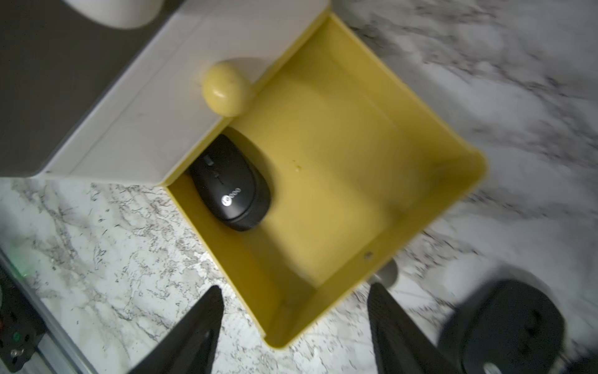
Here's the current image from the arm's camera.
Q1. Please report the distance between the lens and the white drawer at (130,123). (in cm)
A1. approx. 10.6 cm

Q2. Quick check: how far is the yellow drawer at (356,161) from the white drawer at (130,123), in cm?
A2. approx. 18.0 cm

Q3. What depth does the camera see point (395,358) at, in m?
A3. approx. 0.069 m

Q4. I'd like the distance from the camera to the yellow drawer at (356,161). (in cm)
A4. approx. 21.0 cm

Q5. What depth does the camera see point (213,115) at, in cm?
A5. approx. 13.9 cm

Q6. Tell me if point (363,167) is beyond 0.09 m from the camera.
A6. yes

